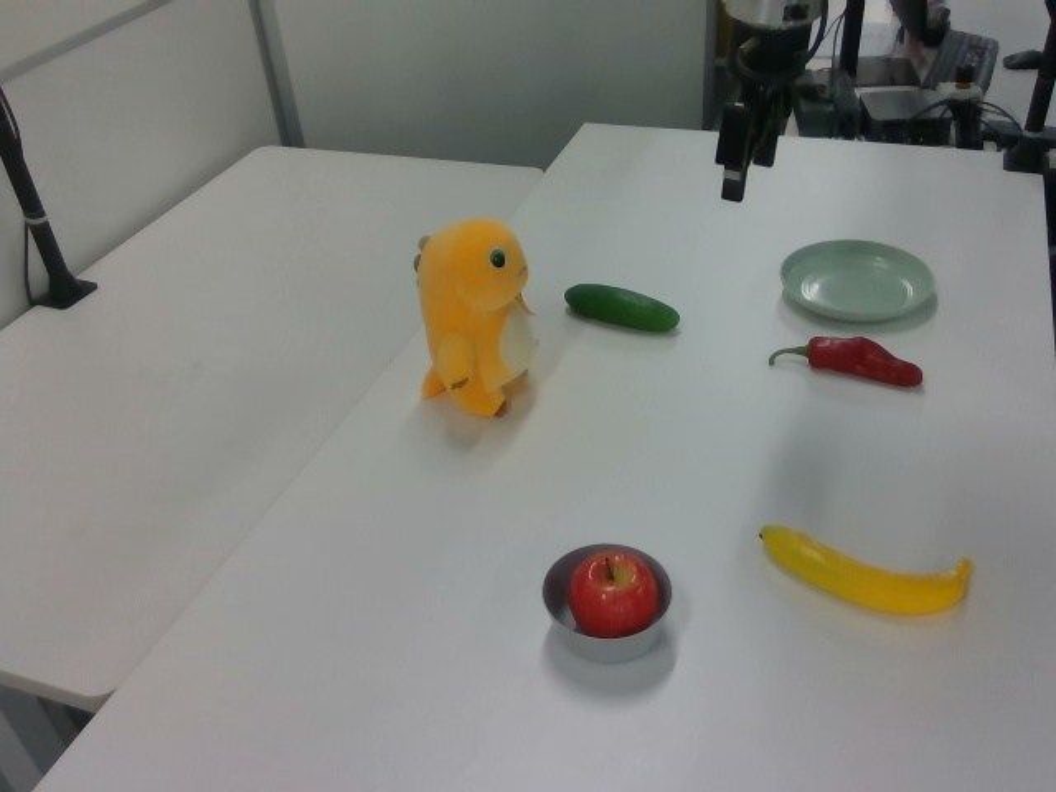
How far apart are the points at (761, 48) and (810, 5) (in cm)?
5.5
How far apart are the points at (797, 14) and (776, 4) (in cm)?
2.1
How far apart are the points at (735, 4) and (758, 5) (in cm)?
2.7
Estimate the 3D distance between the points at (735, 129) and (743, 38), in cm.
8.1
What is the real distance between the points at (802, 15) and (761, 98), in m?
0.086
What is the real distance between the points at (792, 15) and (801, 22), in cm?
1.1
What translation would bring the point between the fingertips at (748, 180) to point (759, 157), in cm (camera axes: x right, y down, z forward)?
1.8, -3.0, 2.6
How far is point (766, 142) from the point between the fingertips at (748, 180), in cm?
5.0
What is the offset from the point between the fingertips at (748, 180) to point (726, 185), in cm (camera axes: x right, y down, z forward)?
-3.2, 1.5, -4.8
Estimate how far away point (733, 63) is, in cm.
95.5
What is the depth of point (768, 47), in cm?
92.4
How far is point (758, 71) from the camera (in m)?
0.940
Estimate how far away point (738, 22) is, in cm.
96.0
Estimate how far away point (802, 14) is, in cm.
89.2
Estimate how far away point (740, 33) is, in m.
0.935
